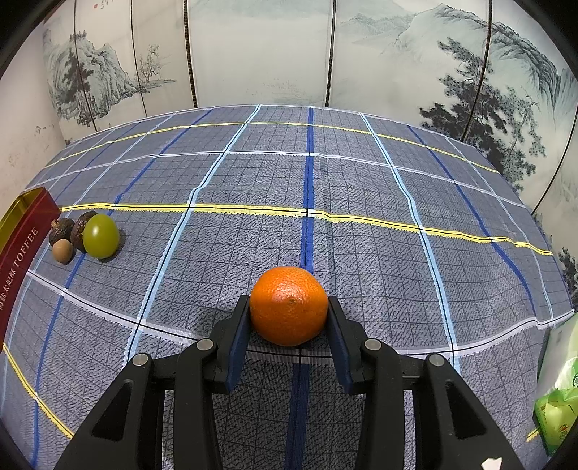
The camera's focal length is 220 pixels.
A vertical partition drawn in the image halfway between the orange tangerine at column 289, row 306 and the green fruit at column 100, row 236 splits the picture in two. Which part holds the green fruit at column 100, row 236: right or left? left
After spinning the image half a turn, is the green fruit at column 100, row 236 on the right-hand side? yes
